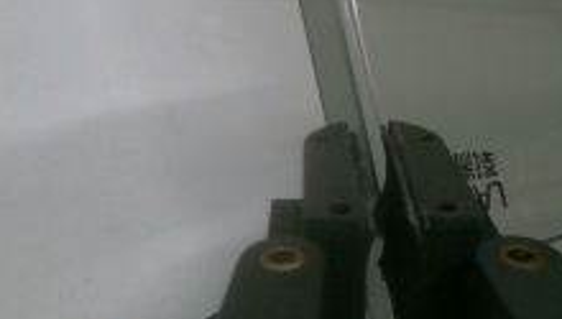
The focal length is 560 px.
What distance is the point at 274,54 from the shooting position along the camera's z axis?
0.16m

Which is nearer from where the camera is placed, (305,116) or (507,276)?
(507,276)

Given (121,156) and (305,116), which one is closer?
(121,156)

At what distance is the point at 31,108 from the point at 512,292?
0.340ft

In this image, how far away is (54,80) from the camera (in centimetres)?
12.8

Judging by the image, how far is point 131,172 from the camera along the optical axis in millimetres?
127

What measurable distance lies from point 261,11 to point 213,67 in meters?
0.03

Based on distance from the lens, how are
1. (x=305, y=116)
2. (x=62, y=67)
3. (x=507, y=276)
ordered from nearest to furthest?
(x=507, y=276) → (x=62, y=67) → (x=305, y=116)

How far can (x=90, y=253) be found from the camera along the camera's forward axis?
116 mm

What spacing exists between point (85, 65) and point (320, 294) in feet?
0.30

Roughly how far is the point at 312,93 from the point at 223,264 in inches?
2.32

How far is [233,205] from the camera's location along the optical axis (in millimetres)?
135

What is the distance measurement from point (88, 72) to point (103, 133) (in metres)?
0.02

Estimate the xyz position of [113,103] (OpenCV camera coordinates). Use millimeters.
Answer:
(-39, -13, 132)

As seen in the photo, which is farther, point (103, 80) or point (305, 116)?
point (305, 116)

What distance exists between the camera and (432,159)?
0.09 m

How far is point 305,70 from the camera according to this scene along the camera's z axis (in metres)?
0.16

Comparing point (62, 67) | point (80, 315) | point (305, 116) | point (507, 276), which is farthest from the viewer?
point (305, 116)

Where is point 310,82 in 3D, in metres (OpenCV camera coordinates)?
(0.009, -0.023, 0.162)

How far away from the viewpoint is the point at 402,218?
83 mm

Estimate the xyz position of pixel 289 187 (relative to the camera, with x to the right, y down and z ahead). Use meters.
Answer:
(0.003, 0.007, 0.144)

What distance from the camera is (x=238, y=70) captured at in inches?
6.01

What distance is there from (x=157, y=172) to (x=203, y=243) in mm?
20
